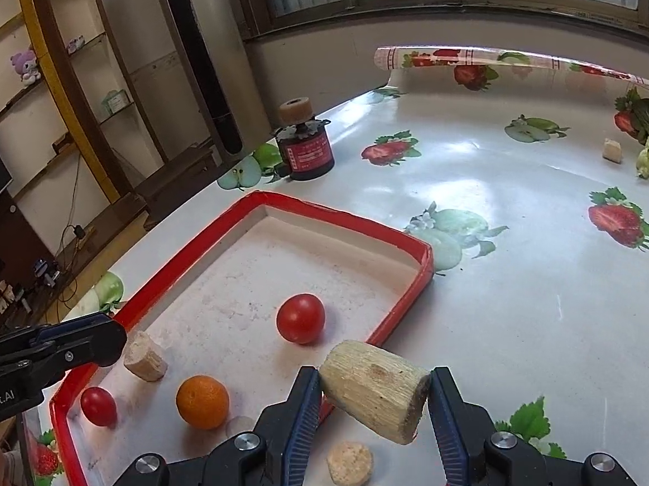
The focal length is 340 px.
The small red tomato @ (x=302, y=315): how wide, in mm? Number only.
31
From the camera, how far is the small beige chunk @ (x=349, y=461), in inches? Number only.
6.1
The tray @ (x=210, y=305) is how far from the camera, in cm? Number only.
26.7
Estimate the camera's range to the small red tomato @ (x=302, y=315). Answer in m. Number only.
0.210
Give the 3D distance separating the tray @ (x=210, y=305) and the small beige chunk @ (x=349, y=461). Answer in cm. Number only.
18.3
